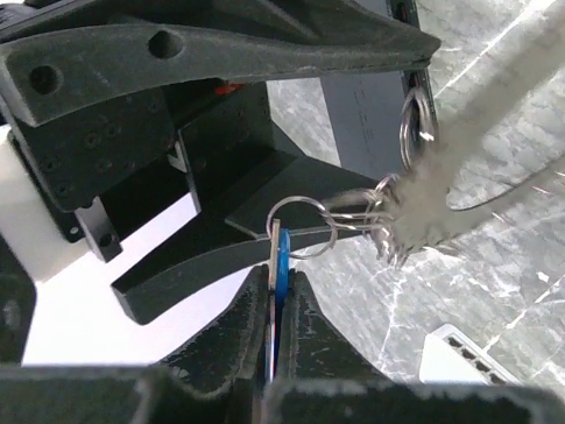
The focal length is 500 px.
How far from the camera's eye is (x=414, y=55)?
15.1cm

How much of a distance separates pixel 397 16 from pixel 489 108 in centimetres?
8.7

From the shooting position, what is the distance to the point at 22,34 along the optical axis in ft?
0.456

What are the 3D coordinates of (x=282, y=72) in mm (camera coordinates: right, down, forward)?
(0, -42, 152)

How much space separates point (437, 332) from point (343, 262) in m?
0.159

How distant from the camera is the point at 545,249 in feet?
1.012

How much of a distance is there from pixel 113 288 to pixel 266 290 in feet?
0.309

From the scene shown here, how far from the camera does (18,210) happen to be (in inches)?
6.73

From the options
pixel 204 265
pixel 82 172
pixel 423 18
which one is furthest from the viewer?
pixel 423 18

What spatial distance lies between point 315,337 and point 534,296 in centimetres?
29.4

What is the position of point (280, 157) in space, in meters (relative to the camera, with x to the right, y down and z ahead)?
(-0.001, -0.025, 0.232)

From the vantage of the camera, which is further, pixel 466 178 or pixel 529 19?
pixel 466 178

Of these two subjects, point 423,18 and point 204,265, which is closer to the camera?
point 204,265

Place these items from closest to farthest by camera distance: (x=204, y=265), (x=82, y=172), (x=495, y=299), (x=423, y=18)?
(x=82, y=172) → (x=204, y=265) → (x=423, y=18) → (x=495, y=299)

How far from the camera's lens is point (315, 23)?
0.161m

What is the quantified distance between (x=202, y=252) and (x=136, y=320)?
3.7 cm

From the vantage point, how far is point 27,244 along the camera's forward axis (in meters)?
0.177

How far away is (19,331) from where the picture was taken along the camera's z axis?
169mm

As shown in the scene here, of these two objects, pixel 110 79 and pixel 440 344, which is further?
pixel 440 344

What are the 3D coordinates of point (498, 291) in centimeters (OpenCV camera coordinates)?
(15.7, 5.8, 35.9)

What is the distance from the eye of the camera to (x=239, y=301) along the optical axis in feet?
0.363

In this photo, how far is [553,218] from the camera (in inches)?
11.63

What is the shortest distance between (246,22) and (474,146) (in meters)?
0.216
